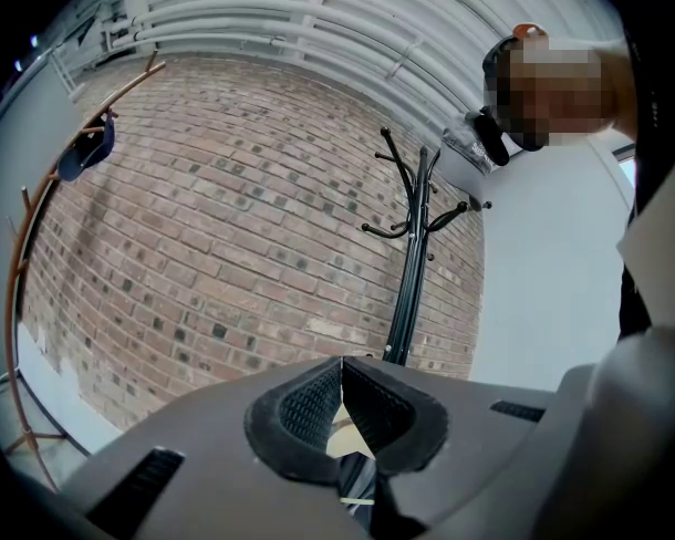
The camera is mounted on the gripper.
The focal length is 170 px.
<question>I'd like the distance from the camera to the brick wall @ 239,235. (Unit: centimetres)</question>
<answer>That's 49.5 cm.</answer>
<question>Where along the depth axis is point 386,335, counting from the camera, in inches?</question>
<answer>Its depth is about 24.5 in.</answer>
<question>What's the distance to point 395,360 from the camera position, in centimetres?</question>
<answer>Looks like 28.3 cm.</answer>
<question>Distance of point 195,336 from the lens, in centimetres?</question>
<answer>It's 40.2 cm away.</answer>
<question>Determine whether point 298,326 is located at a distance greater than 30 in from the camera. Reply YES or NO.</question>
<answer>NO</answer>
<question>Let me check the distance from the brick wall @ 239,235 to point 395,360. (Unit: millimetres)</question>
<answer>That's roughly 557 mm.</answer>
